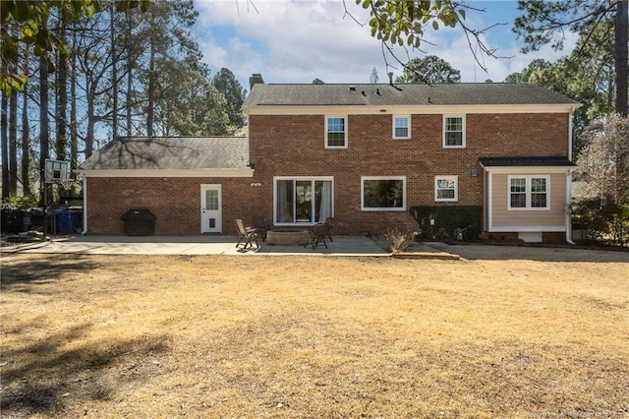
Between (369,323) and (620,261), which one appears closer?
(369,323)

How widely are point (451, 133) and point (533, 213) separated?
4.68 metres

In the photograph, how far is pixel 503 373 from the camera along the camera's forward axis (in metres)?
4.12

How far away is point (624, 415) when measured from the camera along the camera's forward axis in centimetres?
334

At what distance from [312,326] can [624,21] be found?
23.1 metres

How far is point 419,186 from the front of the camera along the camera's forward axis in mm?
18234

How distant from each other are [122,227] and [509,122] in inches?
679

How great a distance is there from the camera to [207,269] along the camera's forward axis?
34.1 feet

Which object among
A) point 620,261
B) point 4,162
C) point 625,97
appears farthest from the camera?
point 4,162

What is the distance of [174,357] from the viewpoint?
178 inches

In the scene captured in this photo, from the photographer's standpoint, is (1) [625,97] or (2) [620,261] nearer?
(2) [620,261]

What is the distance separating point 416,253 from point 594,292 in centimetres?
517

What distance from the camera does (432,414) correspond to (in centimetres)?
335

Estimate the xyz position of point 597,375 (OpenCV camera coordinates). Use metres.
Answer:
(2.72, 1.59, 4.09)

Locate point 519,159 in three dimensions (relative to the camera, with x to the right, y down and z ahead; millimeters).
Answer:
(8584, -2079, 17812)

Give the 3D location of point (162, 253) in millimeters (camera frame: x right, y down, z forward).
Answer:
(-4651, 1340, 13023)

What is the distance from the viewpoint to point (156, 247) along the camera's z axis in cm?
1448

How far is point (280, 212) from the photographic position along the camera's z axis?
18516mm

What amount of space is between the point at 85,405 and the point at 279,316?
297 cm

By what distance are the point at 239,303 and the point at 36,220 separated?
1688cm

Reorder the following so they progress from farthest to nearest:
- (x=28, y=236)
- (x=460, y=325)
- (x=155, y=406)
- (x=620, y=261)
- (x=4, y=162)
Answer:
(x=4, y=162) → (x=28, y=236) → (x=620, y=261) → (x=460, y=325) → (x=155, y=406)

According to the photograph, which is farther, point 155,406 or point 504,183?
point 504,183

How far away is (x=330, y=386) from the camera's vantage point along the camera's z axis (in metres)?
3.84
